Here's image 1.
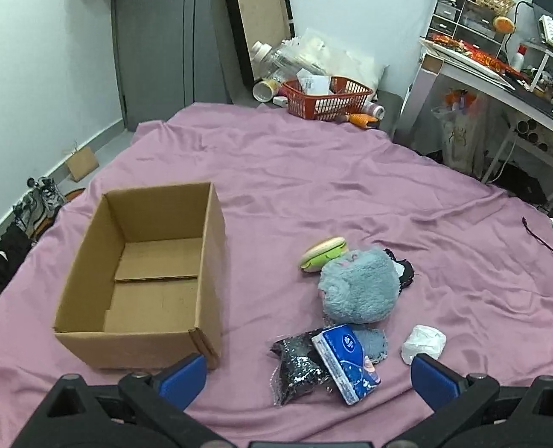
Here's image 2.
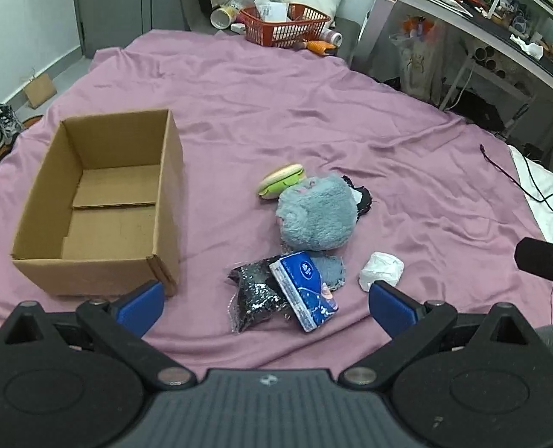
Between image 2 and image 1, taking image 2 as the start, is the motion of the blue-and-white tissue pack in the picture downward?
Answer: Yes
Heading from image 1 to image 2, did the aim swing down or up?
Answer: Down
